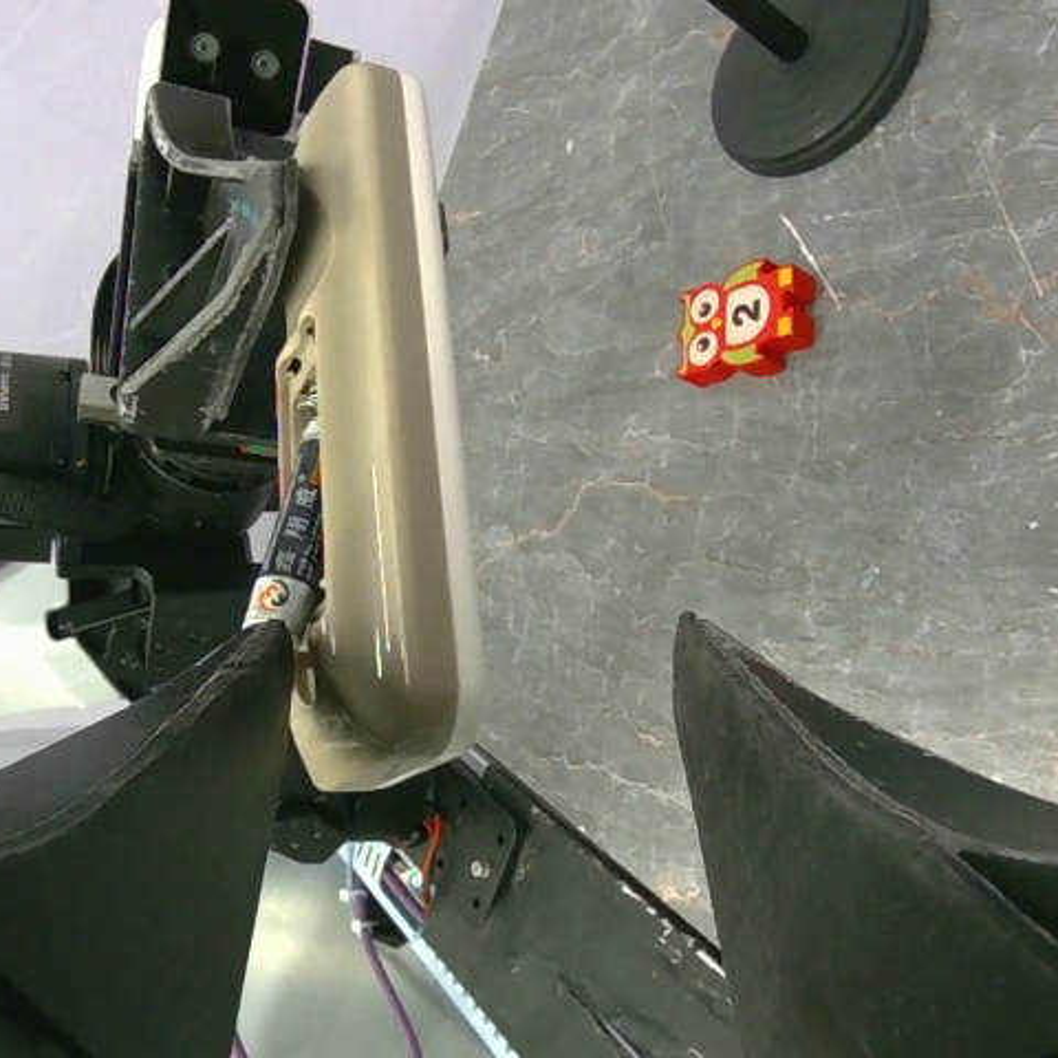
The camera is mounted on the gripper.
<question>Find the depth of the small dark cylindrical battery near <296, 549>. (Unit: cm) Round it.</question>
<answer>16 cm</answer>
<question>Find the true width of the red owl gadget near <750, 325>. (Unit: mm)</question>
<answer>67 mm</answer>
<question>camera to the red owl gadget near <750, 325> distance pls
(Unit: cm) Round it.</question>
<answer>46 cm</answer>
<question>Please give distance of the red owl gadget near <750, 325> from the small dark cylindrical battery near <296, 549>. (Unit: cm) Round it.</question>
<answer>35 cm</answer>
